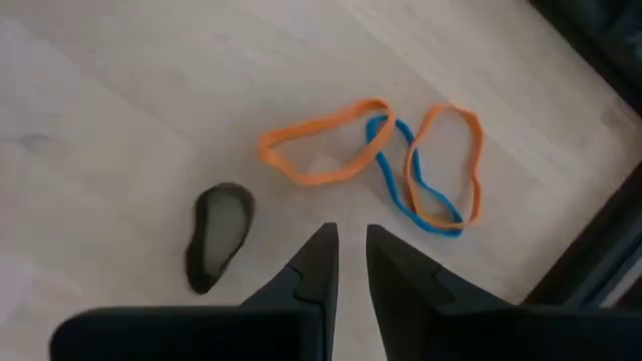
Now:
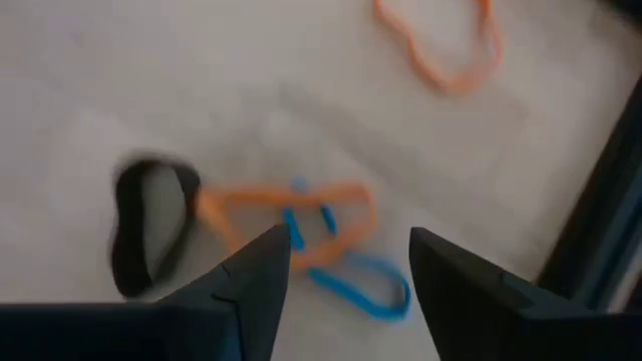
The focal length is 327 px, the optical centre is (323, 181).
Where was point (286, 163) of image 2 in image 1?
[329, 200]
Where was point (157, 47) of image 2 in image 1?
[245, 93]
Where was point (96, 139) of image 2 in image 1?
[186, 159]
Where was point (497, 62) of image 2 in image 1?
[518, 144]
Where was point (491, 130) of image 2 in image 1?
[500, 199]
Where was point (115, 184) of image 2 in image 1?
[196, 195]
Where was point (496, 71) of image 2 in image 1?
[516, 151]
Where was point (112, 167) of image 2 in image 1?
[195, 182]
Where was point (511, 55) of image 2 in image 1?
[532, 139]
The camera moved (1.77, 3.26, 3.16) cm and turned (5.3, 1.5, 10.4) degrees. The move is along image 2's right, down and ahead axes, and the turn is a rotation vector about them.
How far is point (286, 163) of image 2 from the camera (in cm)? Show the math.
Same point in image 1: (329, 200)
Lens distortion: small
Without the rotation = (329, 200) rotated by (-5.3, -1.5, -10.4) degrees = (327, 230)
Shift in y = 230 − 163 = 67 px
Pixels from centre = 230 − 181 = 49 px
Depth = (focal length × move down − pixels from centre × move ahead) / shift = (327 × 3.26 − 49 × 3.16) / 67 = (1066.02 − 154.84) / 67 = 911.18 / 67 = 13.6 cm
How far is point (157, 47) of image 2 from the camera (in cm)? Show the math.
Same point in image 1: (245, 93)
Lens distortion: small
Without the rotation = (245, 93) rotated by (-5.3, -1.5, -10.4) degrees = (226, 140)
Shift in y = 140 − 47 = 93 px
Pixels from centre = 140 − 181 = -41 px
Depth = (focal length × move down − pixels from centre × move ahead) / shift = (327 × 3.26 − (-41) × 3.16) / 93 = (1066.02 − (-129.56)) / 93 = 1195.58 / 93 = 12.9 cm
